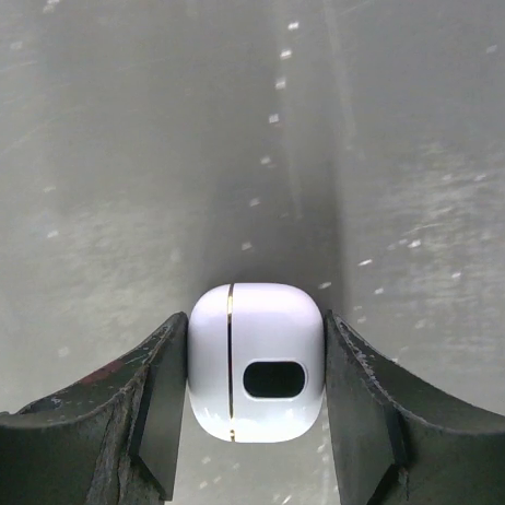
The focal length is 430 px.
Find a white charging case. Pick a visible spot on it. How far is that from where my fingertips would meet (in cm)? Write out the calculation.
Where the fingertips would meet: pixel (259, 324), depth ≈ 14.9 cm
White charging case: pixel (256, 365), depth ≈ 13.3 cm
Ahead = object depth - fingertip depth = 13.3 - 14.9 = -1.6 cm
Right of the fingertips ≈ -0.1 cm
Down from the fingertips ≈ 1.1 cm
Straight-line distance = sqrt(ahead^2 + right^2 + down^2) = sqrt((-1.6)^2 + (-0.1)^2 + 1.1^2) = 1.9 cm
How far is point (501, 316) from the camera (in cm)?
14.8
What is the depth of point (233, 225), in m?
0.149
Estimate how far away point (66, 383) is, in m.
0.173
